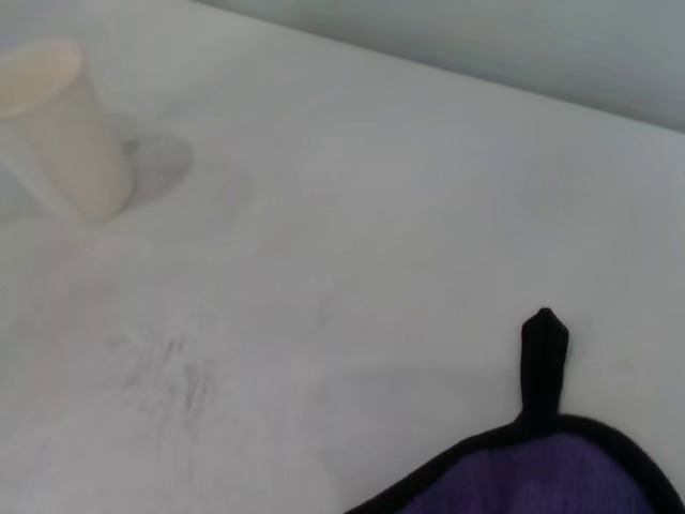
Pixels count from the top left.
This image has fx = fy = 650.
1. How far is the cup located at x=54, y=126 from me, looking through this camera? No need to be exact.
13 in
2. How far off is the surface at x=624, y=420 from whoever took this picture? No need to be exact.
10 in
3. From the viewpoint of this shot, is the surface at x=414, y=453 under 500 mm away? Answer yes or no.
yes
